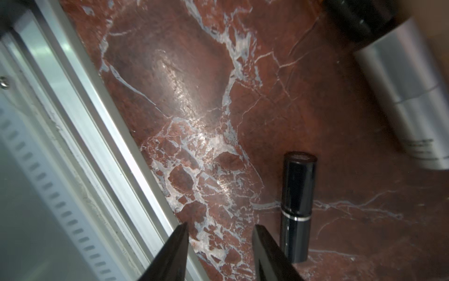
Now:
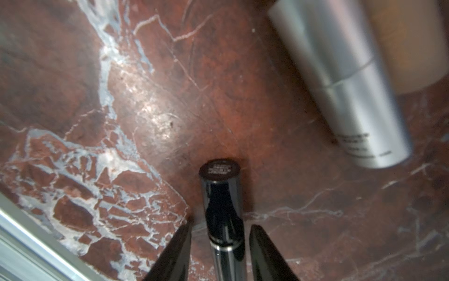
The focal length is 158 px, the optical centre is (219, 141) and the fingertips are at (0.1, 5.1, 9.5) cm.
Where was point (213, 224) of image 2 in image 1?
[290, 198]
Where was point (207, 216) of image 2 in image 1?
[285, 191]
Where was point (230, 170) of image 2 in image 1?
[309, 158]
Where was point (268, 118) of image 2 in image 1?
[341, 124]
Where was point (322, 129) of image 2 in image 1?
[387, 137]
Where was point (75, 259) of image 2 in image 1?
[172, 215]
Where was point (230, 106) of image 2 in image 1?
[311, 113]
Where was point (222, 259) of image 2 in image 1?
[292, 228]
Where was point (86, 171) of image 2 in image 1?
[199, 149]
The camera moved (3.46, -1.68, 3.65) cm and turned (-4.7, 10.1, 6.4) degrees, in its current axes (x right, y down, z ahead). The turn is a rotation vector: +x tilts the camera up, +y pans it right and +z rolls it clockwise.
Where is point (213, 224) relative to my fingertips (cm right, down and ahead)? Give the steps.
In image 1: (290, 198)
Lens distortion: small
Corrected for the turn = (290, 198) rotated by (4.7, -10.1, -6.4) degrees = (262, 175)
Shift in x = 262 − 213 = 49 px
Pixels from centre = 262 − 219 = 43 px
Depth = (focal length × move right − pixels from centre × move ahead) / shift = (158 × 3.46 − 43 × 3.65) / 49 = (546.68 − 156.95) / 49 = 389.73 / 49 = 8.0 cm
Right of the camera ≈ -0.3 cm
Down from the camera ≈ 3.9 cm
Offset = (right, down, depth) − fingertips = (-0.3, 3.9, 8.0) − (0.1, 5.1, 9.5) = (-0.4, -1.2, -1.5) cm
Would the fingertips close on that exact spot? maybe
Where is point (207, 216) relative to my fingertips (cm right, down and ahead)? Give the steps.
In image 1: (285, 191)
Lens distortion: small
Corrected for the turn = (285, 191) rotated by (4.7, -10.1, -6.4) degrees = (257, 169)
Shift in x = 257 − 207 = 50 px
Pixels from centre = 257 − 219 = 38 px
Depth = (focal length × move right − pixels from centre × move ahead) / shift = (158 × 3.46 − 38 × 3.65) / 50 = (546.68 − 138.7) / 50 = 407.98 / 50 = 8.2 cm
Right of the camera ≈ -0.6 cm
Down from the camera ≈ 3.6 cm
Offset = (right, down, depth) − fingertips = (-0.6, 3.6, 8.2) − (0.1, 5.1, 9.5) = (-0.7, -1.5, -1.3) cm
Would the fingertips close on that exact spot? no
